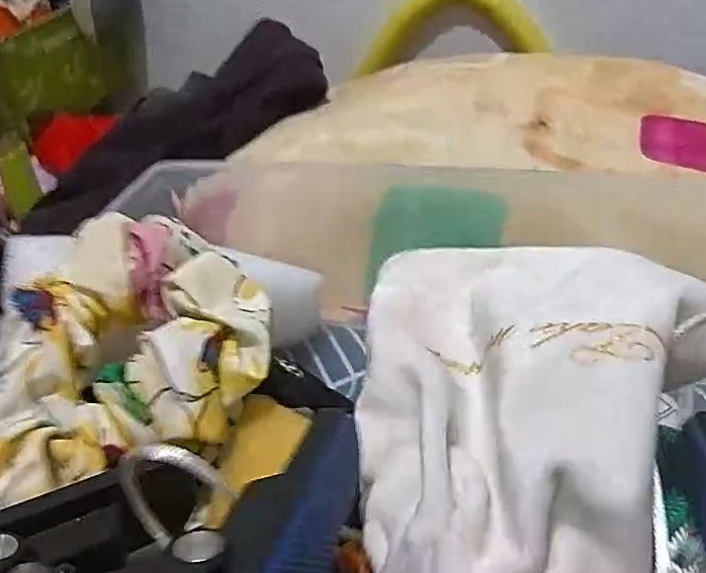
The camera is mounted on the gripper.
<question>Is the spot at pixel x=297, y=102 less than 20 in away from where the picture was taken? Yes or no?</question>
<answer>no</answer>
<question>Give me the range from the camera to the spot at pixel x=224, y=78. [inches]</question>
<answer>Depth: 32.3 in.</answer>
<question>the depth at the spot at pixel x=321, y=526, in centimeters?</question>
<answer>The depth is 9.6 cm.</answer>
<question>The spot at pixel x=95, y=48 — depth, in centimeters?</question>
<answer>It's about 150.8 cm away.</answer>
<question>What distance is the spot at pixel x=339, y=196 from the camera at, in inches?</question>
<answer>The depth is 10.0 in.</answer>
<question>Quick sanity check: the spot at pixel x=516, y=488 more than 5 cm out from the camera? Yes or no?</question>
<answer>yes</answer>
